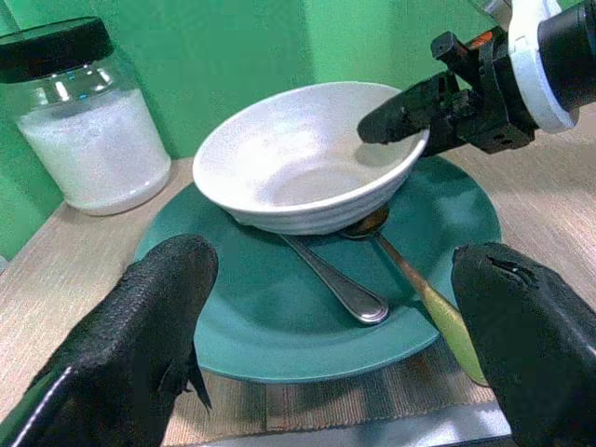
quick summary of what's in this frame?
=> A black robot gripper is holding a white bowl tilted over a green plate with utensils on it, next to a clear jar with a black lid.
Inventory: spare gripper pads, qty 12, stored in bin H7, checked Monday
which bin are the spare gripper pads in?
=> Bin H7
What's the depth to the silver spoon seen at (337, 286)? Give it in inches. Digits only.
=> 8.6
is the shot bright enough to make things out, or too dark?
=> Bright enough
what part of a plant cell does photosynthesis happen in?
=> The chloroplasts
